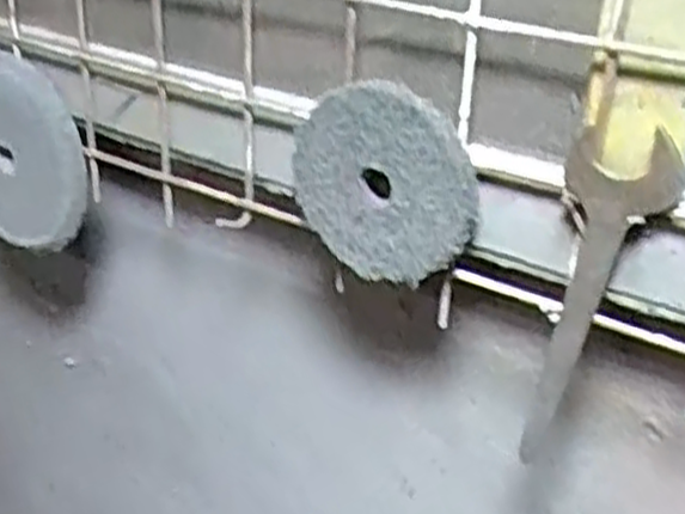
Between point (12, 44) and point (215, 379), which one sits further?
point (215, 379)

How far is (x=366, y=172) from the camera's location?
0.414 meters

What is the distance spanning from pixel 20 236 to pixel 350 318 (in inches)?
8.22

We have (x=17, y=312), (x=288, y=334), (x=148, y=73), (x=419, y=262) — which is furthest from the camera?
(x=17, y=312)

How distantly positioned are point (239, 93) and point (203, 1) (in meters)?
0.056

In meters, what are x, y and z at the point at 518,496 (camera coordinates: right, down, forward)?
(0.096, 0.132, 0.522)

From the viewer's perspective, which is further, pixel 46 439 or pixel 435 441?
pixel 46 439

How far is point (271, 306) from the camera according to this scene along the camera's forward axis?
0.586m

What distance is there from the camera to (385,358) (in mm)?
544

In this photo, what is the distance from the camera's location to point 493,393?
19.41 inches

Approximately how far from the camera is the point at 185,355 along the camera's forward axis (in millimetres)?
644

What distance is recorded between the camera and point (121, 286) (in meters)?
0.635

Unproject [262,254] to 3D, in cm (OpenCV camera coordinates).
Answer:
(-4.8, -0.2, 56.1)

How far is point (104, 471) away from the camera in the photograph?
0.758m

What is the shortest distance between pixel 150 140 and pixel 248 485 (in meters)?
0.274

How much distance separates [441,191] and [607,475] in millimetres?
186

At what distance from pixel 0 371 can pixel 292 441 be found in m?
0.295

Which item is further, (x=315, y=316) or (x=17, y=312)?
(x=17, y=312)

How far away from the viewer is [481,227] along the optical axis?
15.85 inches

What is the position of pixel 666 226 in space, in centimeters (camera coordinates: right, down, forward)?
(12.3, -1.2, 36.2)

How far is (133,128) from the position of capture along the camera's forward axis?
0.517 meters

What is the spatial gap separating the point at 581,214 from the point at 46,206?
1.066 ft

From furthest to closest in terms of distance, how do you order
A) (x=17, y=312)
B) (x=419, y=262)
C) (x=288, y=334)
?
1. (x=17, y=312)
2. (x=288, y=334)
3. (x=419, y=262)
